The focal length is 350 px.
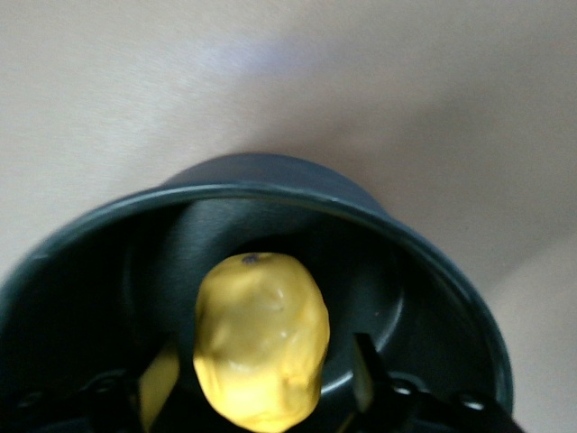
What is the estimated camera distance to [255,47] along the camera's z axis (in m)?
0.152

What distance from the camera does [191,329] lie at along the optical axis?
0.649 feet

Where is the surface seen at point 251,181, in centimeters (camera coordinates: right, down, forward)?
(-1.0, -0.9, 9.0)

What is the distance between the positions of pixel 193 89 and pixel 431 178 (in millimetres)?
119

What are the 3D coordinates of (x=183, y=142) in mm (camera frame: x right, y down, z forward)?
(-51, -36, 166)

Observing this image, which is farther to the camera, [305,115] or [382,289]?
[382,289]

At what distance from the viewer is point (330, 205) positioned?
9.1cm

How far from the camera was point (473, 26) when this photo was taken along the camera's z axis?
14.8 cm

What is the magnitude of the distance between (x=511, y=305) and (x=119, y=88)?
0.755ft

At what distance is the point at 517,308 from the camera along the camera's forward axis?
7.55 inches

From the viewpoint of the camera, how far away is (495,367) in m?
0.114

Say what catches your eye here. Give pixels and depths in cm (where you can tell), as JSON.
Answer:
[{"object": "potato", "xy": [261, 352], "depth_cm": 14.0}, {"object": "pot", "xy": [397, 244]}]

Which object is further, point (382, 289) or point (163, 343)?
point (382, 289)

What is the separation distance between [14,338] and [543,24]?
237 millimetres

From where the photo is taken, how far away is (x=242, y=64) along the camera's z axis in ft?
0.505

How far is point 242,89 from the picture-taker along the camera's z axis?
157 millimetres

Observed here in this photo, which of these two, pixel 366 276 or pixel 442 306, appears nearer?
pixel 442 306

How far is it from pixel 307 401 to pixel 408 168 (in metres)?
0.115
